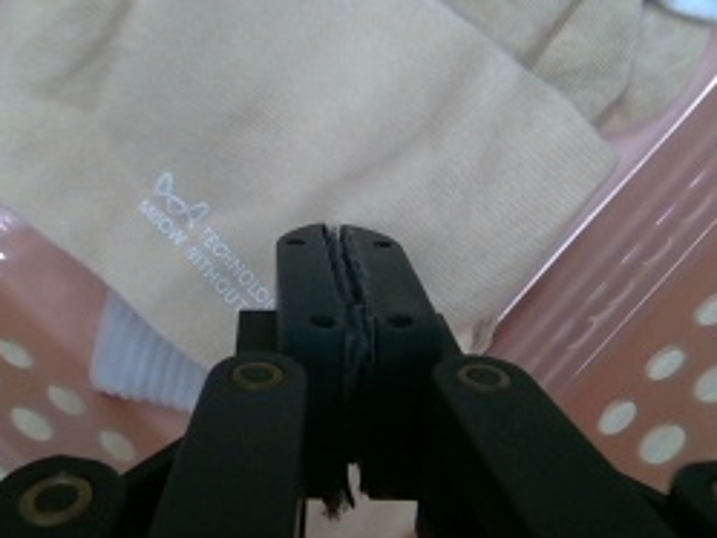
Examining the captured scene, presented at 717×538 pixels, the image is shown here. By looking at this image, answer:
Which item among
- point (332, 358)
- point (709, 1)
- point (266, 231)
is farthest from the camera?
point (709, 1)

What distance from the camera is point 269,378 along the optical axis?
7.3cm

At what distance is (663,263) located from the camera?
6.25 inches

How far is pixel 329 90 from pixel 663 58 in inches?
3.09

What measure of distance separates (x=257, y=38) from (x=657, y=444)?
0.356 ft

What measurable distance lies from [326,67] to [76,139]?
0.053 meters

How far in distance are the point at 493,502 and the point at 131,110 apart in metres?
0.099

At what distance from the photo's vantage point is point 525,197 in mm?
129

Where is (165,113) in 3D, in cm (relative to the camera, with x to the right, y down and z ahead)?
(-3.9, -3.1, 12.1)

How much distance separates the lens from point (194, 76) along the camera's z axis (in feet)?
0.394

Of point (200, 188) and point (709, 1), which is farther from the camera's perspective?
point (709, 1)

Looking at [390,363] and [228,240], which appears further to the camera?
[228,240]

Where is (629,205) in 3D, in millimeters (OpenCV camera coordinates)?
(64, -15, 158)

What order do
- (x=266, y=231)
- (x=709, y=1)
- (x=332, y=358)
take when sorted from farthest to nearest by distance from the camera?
(x=709, y=1) > (x=266, y=231) > (x=332, y=358)

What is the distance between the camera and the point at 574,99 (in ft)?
0.460

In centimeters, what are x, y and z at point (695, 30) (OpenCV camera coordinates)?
(7.6, -5.4, 14.9)

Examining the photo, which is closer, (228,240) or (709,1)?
(228,240)

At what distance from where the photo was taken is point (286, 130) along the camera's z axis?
12.1cm

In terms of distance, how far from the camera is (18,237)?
0.147 metres

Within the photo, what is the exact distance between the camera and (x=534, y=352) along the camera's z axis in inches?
6.21

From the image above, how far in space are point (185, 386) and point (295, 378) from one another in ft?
0.243

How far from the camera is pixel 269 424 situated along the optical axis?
64mm
